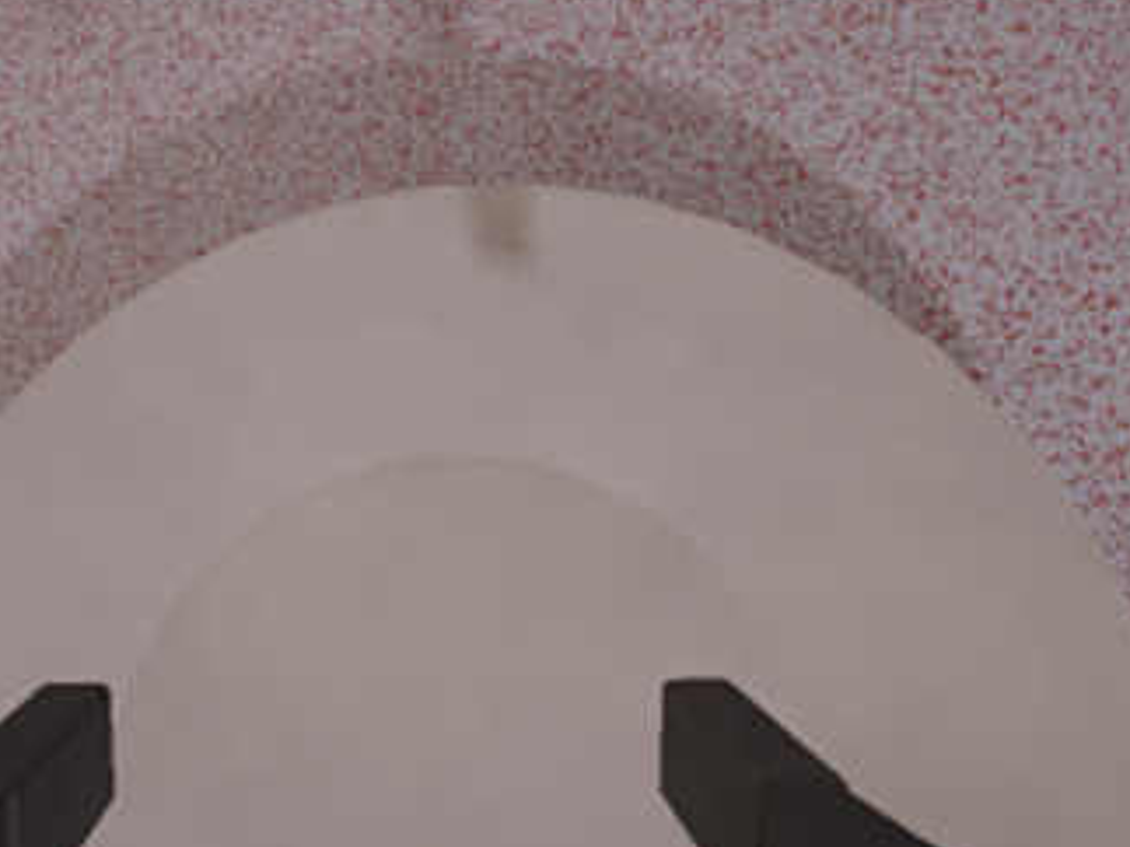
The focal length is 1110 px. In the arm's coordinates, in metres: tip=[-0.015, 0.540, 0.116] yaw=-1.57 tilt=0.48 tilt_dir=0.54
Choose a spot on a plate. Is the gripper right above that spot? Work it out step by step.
Plate: pixel (456, 712)
Where the gripper would land: (487, 774)
Gap right in the picture ≈ -0.006 m
Gap up in the picture ≈ 0.012 m
Picture right, in the arm's axes = (cos(yaw), sin(yaw)) = (cos(-1.57), sin(-1.57)) = (0.001, -1.000)
Picture up, in the arm's axes = (-sin(yaw), cos(yaw)) = (1.000, 0.001)
Move = gap right × picture right + gap up × picture up = -0.006 × (0.001, -1.000) + 0.012 × (1.000, 0.001) = (0.012, 0.006) m
Target = tip + move = (-0.015, 0.540) + (0.012, 0.006) = (-0.003, 0.546) m
Length of the move = √(0.012² + 0.006²) = 0.013 m
Lined up (within 0.02 m)? 0.013 < 0.02, so yes
